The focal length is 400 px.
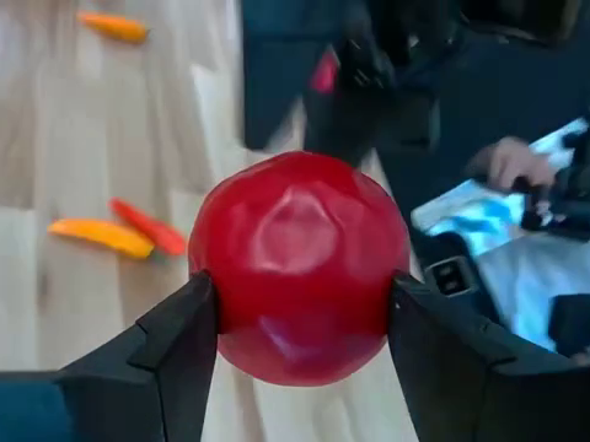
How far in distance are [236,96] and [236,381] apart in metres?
0.269

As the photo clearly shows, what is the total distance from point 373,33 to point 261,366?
148 mm

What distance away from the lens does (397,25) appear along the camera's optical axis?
0.177 meters

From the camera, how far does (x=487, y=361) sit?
0.064 m

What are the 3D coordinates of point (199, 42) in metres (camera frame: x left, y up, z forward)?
(0.095, 0.177, 0.388)

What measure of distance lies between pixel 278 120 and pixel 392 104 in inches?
3.29

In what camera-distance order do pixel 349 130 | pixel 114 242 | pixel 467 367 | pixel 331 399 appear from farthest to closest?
pixel 331 399 > pixel 114 242 > pixel 349 130 > pixel 467 367

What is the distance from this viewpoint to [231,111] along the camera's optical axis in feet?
1.242

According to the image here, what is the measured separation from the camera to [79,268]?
0.686ft

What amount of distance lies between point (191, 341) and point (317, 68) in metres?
0.088

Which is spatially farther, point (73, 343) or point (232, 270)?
point (73, 343)

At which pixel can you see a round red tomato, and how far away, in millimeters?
(299, 265), 94 millimeters

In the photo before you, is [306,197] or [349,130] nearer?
[306,197]

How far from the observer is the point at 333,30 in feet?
0.403

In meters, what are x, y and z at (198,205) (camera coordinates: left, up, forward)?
(0.073, 0.011, 0.294)

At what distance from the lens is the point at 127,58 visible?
305mm

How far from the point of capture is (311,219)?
9.6 cm

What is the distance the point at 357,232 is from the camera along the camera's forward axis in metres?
0.098
